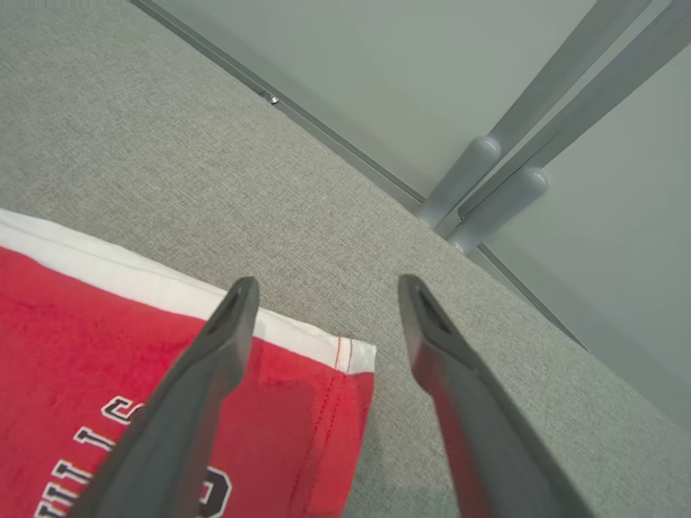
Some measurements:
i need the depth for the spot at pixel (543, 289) 58.0 cm
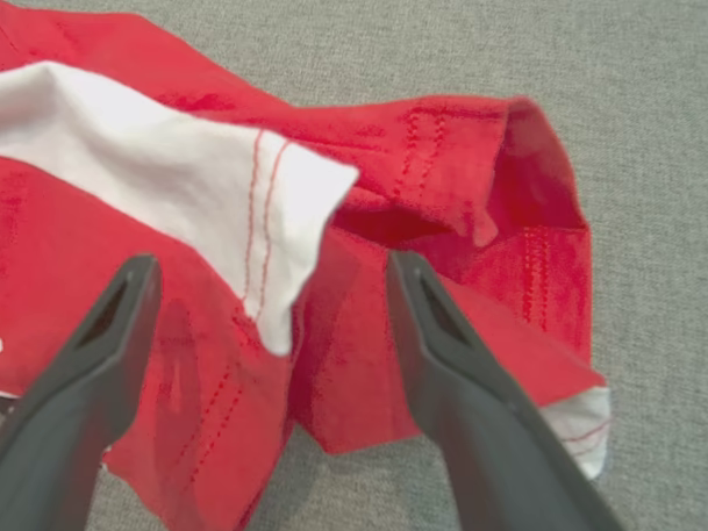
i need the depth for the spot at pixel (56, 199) 12.6 cm
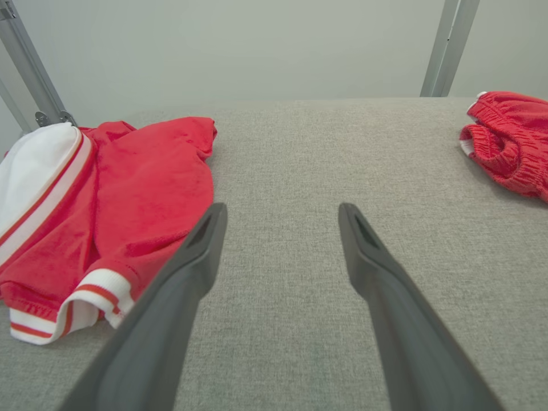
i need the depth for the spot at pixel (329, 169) 26.6 cm
